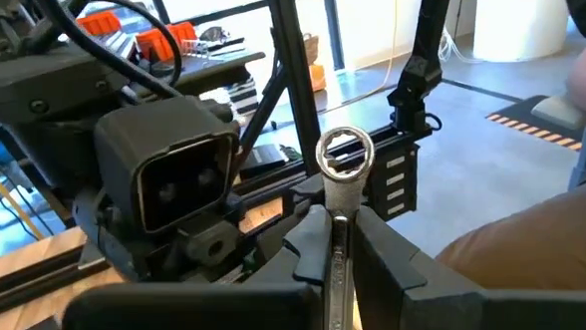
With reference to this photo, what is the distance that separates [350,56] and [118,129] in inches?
147.31

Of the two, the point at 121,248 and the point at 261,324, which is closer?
the point at 261,324

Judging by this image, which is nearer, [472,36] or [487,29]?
[487,29]

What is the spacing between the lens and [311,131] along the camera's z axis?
1.910ft

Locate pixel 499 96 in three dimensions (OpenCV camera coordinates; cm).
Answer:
(171.5, -57.0, 262.2)

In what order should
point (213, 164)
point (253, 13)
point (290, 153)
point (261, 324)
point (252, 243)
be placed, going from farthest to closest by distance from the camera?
point (253, 13) → point (290, 153) → point (252, 243) → point (213, 164) → point (261, 324)

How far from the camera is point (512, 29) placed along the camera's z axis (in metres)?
3.149

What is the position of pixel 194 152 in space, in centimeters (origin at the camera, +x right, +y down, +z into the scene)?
(-4.2, -0.6, 14.0)

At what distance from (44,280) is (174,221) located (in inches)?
22.35

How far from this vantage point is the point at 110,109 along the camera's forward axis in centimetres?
17.3

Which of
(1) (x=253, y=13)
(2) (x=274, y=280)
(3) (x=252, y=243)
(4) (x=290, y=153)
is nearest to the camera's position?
(2) (x=274, y=280)

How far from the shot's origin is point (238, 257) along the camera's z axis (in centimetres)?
17.2

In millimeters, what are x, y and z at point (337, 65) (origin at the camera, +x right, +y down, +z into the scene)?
(504, -1128, 3654)

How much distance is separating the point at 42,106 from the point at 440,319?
181 millimetres

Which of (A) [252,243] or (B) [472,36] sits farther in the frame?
(B) [472,36]

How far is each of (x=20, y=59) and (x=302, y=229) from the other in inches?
6.81

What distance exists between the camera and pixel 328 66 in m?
3.638

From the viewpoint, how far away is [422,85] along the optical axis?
2.064 ft

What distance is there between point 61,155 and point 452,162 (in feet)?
7.037

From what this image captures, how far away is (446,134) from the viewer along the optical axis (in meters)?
2.289

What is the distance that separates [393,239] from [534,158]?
89.41 inches

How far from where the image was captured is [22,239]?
6.718 ft

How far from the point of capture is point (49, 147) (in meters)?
0.159
